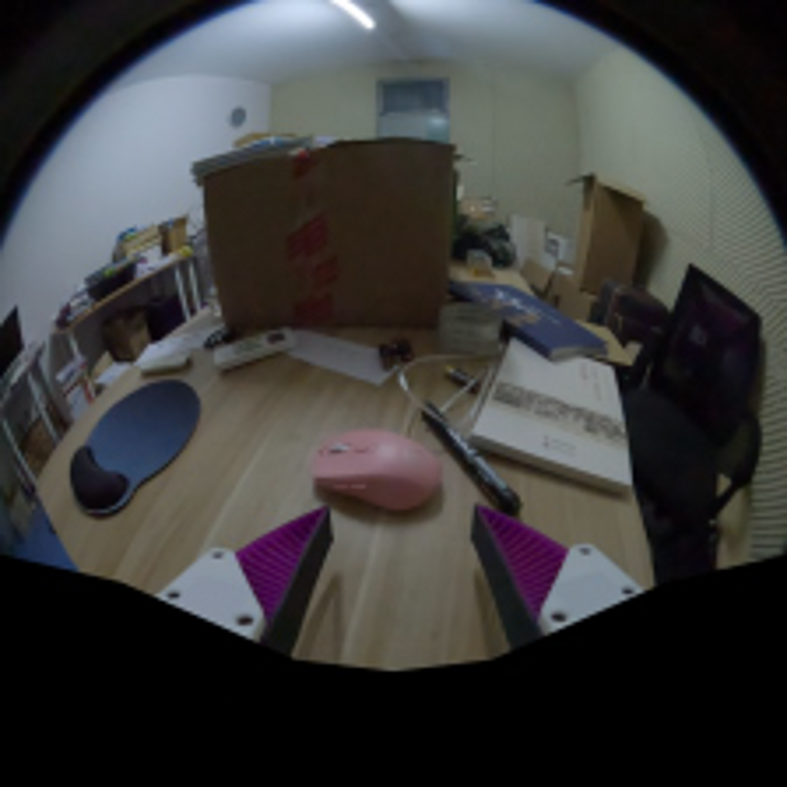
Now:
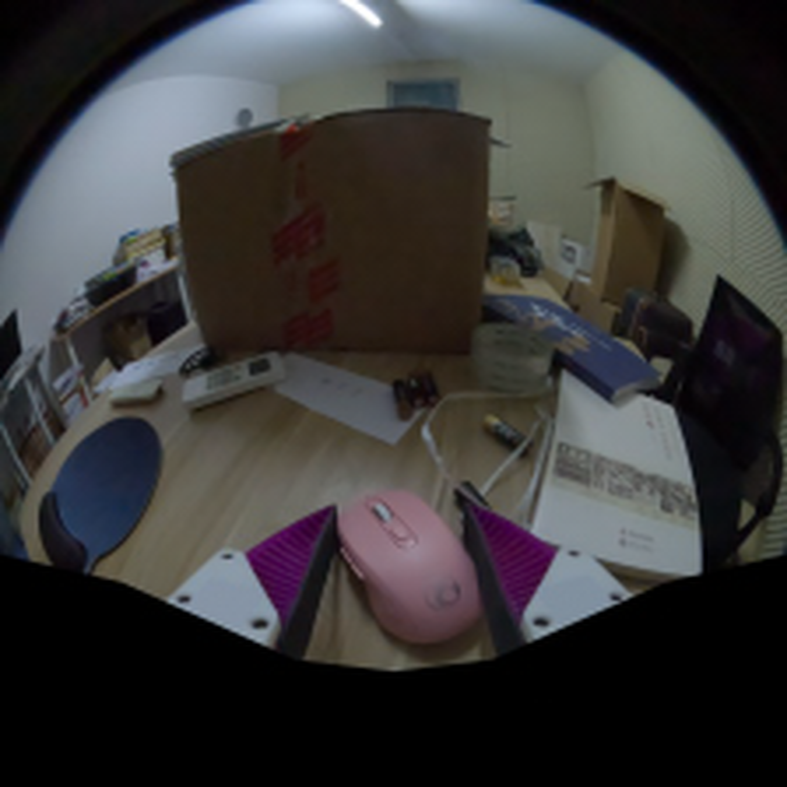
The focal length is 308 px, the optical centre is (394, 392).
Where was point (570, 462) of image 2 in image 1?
[505, 393]
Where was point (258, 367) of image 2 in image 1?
[275, 338]
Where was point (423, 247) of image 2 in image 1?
[401, 247]
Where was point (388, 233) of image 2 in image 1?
[375, 236]
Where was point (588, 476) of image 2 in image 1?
[519, 402]
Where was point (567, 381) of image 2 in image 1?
[514, 345]
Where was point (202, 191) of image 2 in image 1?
[226, 199]
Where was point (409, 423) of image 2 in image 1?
[390, 372]
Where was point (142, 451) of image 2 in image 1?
[181, 402]
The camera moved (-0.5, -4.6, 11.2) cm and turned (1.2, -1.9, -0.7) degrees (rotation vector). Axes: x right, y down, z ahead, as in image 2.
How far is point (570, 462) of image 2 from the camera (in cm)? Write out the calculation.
Match in image 1: (505, 393)
Lens distortion: too large to triangulate
Depth ≈ 21.5 cm
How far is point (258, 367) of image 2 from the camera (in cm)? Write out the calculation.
Match in image 1: (275, 338)
Lens distortion: too large to triangulate
Depth ≈ 34.2 cm
